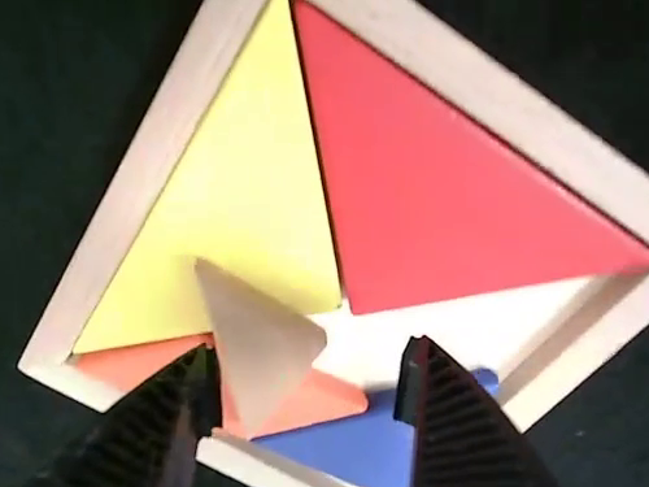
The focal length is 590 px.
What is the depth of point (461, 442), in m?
0.096
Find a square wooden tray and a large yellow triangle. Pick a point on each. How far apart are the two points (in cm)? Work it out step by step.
Square wooden tray: at (143, 137), depth ≈ 12.6 cm
Large yellow triangle: at (230, 186), depth ≈ 13.2 cm
Offset in the image plane ≈ 2.0 cm
Depth offset = 13.2 − 12.6 = 0.6 cm
Total distance = √(offset in the image plane² + depth offset²) = √(2.0² + 0.6²) = 2.1 cm
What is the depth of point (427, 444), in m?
0.097
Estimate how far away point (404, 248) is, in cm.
13.8
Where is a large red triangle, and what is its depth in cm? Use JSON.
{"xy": [425, 199], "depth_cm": 13.3}
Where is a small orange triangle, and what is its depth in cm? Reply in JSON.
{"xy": [304, 403], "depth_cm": 16.1}
